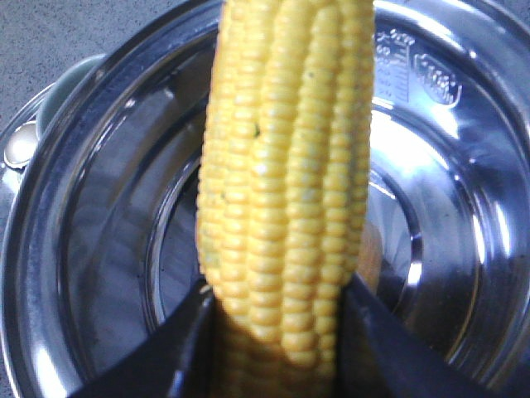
**Question:** How far does the yellow corn at (x=284, y=172) lie from the point of view of this shot?
a: 9.0cm
b: 17.5cm
c: 2.4cm
d: 4.6cm
**Answer:** a

**Question:** what's the in-plane offset to the yellow corn at (x=284, y=172) from the tool tip's line
a: 0.3cm right / 4.3cm down
b: 0.3cm right / 4.3cm up
**Answer:** b

